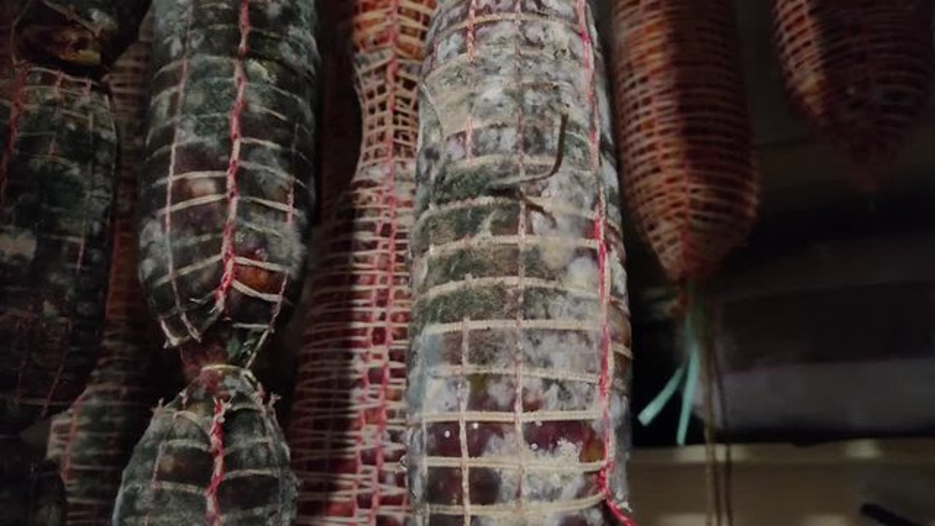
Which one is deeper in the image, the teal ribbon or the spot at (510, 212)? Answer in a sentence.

It's the teal ribbon.

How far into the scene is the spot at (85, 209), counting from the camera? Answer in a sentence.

That's 76.9 cm.

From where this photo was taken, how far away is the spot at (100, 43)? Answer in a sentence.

Its depth is about 79.4 cm.

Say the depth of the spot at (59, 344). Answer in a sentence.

I'd say 75.4 cm.

